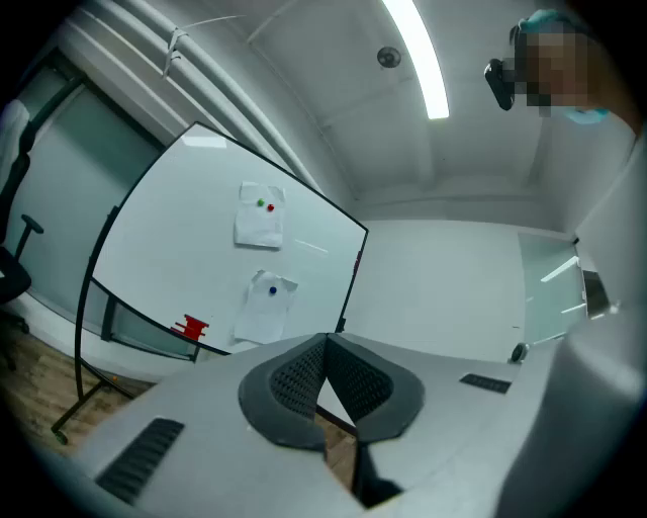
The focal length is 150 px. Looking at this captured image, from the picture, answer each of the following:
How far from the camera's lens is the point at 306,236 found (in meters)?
0.746

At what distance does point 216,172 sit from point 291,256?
527mm

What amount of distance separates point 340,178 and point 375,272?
5.234ft

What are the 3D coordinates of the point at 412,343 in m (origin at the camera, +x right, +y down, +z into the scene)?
(0.798, 0.774, 1.168)

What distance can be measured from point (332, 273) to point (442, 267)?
128.1cm

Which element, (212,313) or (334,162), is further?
(334,162)

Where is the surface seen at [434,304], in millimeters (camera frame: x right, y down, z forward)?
(1032, 432, 1233)

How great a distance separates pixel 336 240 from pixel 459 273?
1.333 m

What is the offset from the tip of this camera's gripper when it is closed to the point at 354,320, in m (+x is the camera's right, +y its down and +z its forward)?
(0.312, 0.623, 1.473)

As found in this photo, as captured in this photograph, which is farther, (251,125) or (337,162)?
(337,162)

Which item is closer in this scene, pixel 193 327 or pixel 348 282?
pixel 193 327

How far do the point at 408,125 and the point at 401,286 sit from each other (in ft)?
6.348

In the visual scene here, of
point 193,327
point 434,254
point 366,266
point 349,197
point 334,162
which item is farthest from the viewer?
point 349,197

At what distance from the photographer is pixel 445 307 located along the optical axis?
116.2cm

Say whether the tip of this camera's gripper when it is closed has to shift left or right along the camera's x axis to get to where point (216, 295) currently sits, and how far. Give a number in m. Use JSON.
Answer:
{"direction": "left", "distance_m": 0.432}

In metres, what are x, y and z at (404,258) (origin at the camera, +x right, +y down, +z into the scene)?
(0.904, 0.001, 1.612)

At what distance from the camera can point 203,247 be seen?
51.1 cm

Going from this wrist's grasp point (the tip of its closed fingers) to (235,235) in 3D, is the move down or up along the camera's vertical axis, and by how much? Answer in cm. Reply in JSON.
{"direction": "up", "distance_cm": 15.0}

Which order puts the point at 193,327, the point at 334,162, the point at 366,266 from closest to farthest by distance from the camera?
the point at 193,327 → the point at 366,266 → the point at 334,162

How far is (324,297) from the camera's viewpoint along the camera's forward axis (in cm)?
75.2

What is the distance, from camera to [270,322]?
0.607 m

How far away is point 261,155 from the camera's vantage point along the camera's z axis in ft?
2.191

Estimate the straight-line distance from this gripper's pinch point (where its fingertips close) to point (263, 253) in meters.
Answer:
0.594

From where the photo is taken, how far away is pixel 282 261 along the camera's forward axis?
2.204 ft

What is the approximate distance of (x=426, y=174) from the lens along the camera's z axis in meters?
1.783

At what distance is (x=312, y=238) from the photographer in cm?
76.3

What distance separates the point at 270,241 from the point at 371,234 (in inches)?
65.76
